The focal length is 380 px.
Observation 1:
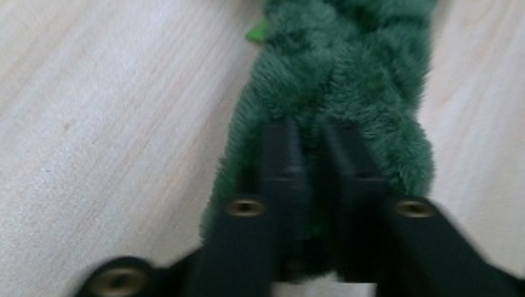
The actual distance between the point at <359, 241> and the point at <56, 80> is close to 99mm.
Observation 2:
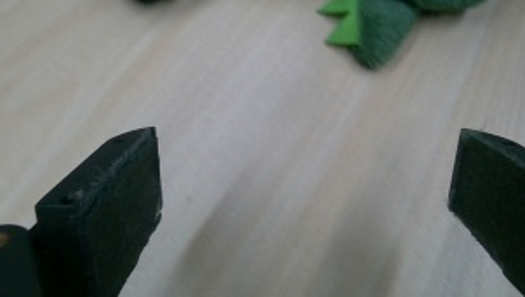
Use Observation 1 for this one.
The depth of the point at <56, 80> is 116mm.
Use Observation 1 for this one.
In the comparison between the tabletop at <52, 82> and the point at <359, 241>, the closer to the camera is the point at <359, 241>.
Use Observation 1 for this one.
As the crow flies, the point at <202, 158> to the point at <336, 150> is 49mm.
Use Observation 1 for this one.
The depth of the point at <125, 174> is 113mm.
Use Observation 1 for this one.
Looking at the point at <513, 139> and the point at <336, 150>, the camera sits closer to the point at <336, 150>.
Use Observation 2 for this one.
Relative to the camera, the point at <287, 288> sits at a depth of 118mm.
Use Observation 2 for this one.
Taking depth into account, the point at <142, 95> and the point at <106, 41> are 33mm apart.
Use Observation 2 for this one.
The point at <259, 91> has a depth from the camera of 147mm.
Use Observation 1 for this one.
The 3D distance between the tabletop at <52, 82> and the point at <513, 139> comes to 159mm.
